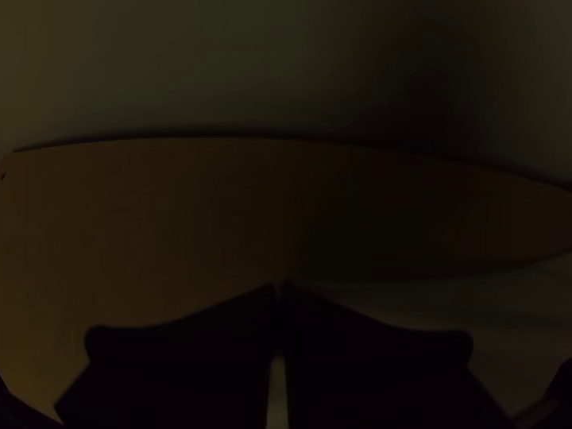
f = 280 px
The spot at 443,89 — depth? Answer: Roughly 15.9 centimeters.
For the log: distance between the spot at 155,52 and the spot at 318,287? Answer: 17.1 centimeters
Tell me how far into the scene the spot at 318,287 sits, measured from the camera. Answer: About 14.0 centimeters.
